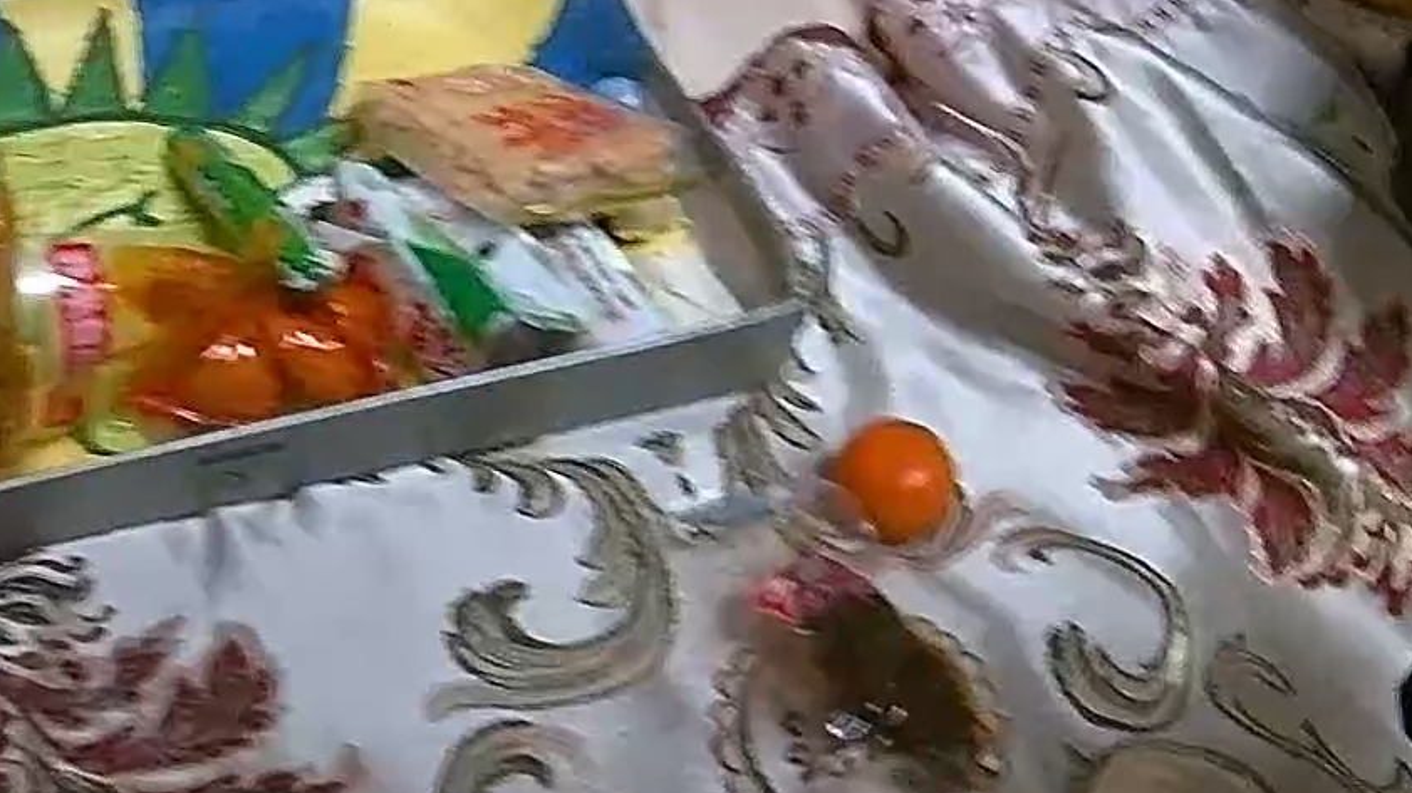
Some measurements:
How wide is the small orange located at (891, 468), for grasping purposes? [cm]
3.4

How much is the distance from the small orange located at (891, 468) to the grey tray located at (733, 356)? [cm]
6.2

